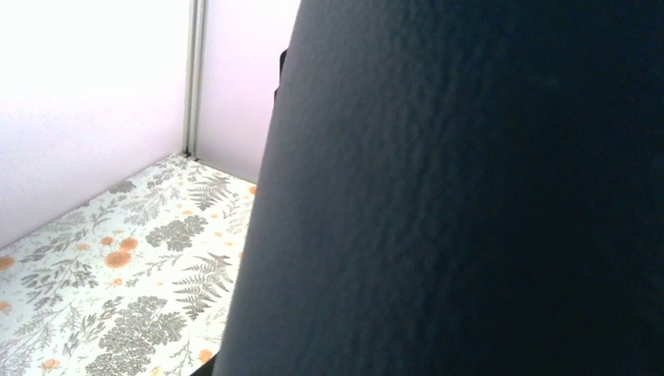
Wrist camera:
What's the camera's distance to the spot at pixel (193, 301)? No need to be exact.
57 cm

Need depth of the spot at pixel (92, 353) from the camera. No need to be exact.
47 cm

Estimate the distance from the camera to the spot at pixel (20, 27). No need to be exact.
47 cm

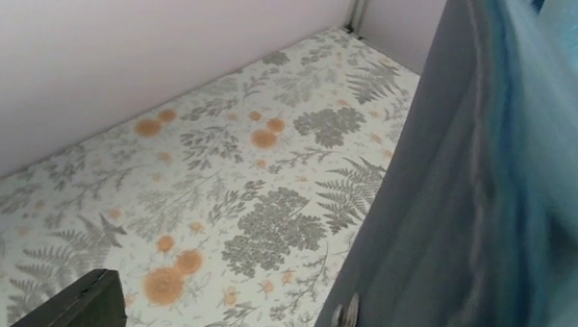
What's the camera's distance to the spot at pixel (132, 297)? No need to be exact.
50 cm

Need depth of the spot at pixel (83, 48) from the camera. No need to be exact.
55 cm

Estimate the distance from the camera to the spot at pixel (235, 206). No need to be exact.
61 cm

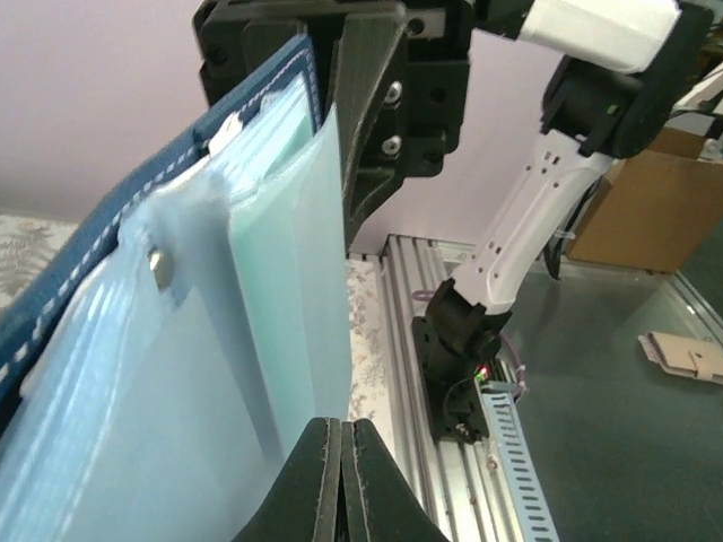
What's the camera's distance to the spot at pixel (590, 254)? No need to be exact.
93 cm

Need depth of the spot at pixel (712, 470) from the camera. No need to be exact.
63 cm

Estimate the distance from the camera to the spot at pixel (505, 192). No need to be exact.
86 cm

